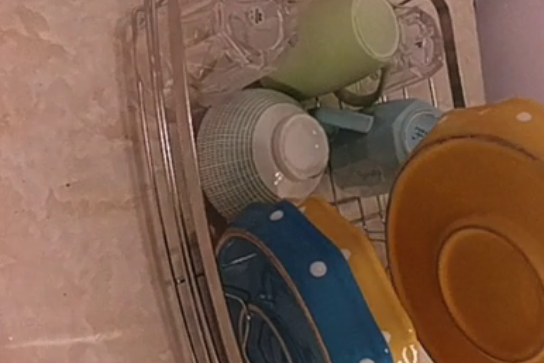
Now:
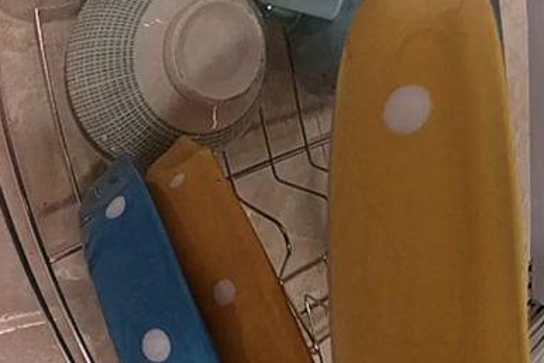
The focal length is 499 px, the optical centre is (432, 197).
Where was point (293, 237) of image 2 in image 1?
hidden
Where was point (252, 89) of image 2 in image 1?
[320, 174]
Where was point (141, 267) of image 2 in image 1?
[303, 237]
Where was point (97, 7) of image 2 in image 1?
[223, 115]
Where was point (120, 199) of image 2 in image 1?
[278, 211]
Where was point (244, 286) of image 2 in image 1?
[354, 251]
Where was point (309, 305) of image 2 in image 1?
hidden
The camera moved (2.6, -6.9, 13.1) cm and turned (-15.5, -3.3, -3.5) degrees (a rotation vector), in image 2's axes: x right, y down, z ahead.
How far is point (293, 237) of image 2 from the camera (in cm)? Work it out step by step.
In image 1: hidden, so can't triangulate
Depth by eye ≈ 34.9 cm
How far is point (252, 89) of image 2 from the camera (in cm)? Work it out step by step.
In image 1: (320, 174)
Lens distortion: too large to triangulate
Depth by eye ≈ 21.6 cm
